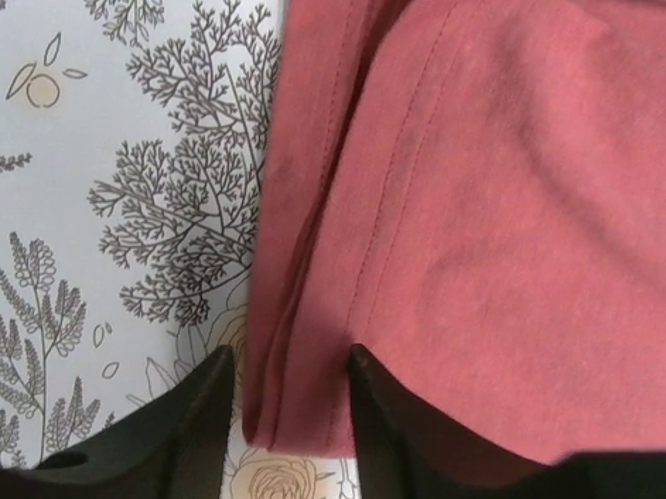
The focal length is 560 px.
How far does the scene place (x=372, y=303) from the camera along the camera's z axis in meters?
0.15

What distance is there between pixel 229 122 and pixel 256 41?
0.78 inches

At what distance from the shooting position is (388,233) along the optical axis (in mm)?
144

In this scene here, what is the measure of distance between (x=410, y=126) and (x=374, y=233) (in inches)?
1.09

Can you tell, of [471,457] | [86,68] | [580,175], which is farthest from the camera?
[580,175]

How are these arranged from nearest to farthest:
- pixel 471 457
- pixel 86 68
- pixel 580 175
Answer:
pixel 471 457
pixel 86 68
pixel 580 175

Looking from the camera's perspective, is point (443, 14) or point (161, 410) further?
point (443, 14)

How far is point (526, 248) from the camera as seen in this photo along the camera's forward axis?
0.15m

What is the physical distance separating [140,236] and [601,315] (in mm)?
129

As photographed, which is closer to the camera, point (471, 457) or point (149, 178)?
point (471, 457)

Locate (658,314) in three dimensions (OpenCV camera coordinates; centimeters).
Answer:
(9.3, 1.9, 16.4)

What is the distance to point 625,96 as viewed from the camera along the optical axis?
14.9cm

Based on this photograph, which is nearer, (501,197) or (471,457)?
(471,457)

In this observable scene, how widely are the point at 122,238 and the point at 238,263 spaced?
0.03 m

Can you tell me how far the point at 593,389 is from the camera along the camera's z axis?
0.17 meters

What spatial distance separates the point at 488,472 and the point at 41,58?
0.12 m

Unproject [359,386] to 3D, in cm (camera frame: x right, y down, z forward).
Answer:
(0.6, 3.0, 12.1)

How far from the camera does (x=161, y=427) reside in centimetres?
8.6

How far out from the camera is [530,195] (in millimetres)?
150

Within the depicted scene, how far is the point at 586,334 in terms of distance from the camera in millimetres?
163

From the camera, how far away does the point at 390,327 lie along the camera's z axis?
15.1cm

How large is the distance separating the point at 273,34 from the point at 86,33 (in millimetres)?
43

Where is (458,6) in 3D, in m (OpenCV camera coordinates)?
(0.029, -0.057, 0.136)
